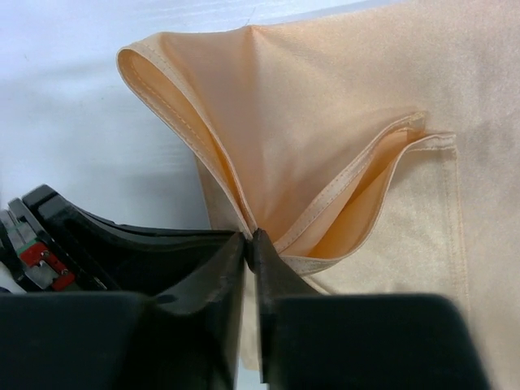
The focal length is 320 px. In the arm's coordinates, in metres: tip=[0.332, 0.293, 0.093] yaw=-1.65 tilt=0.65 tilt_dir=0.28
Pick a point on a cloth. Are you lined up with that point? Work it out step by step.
Cloth: at (320, 123)
Spot straight below the gripper: (272, 209)
Offset right in the picture ≈ 0.025 m
Offset up in the picture ≈ 0.048 m
Picture right, in the arm's axes = (cos(yaw), sin(yaw)) = (cos(-1.65), sin(-1.65)) = (-0.079, -0.997)
Picture up, in the arm's axes = (-sin(yaw), cos(yaw)) = (0.997, -0.079)
Move = offset right * picture right + offset up * picture up = 0.025 * (-0.079, -0.997) + 0.048 * (0.997, -0.079) = (0.046, -0.029) m
New position = tip + move = (0.332, 0.293) + (0.046, -0.029) = (0.378, 0.264) m
Distance to move = sqrt(0.046^2 + (-0.029)^2) = 0.054 m
Lined up (within 0.02 m)? 0.054 >= 0.02, so no
